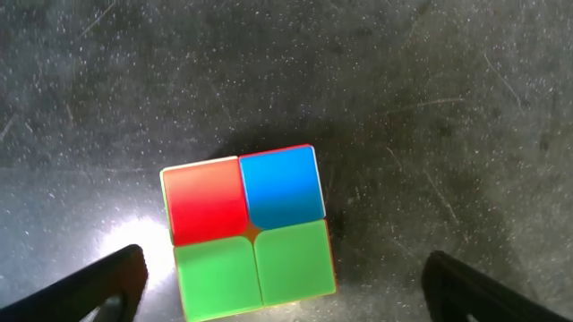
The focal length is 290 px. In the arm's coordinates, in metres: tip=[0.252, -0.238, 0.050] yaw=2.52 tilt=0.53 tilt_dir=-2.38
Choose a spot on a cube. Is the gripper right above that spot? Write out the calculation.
Cube: at (246, 230)
Where the gripper would land: (285, 253)
Error right in the picture ~ -0.014 m
Error up in the picture ~ 0.008 m
Picture right, in the arm's axes = (cos(yaw), sin(yaw)) = (cos(2.52), sin(2.52)) = (-0.813, 0.582)
Picture up, in the arm's axes = (-sin(yaw), cos(yaw)) = (-0.582, -0.813)
Move = error right * picture right + error up * picture up = -0.014 * (-0.813, 0.582) + 0.008 * (-0.582, -0.813) = (0.007, -0.015) m
Goal = tip + move = (0.252, -0.238) + (0.007, -0.015) = (0.259, -0.253) m
Distance to move = sqrt(0.007**2 + (-0.015)**2) = 0.017 m
Lined up (within 0.02 m)? 0.017 < 0.02, so yes
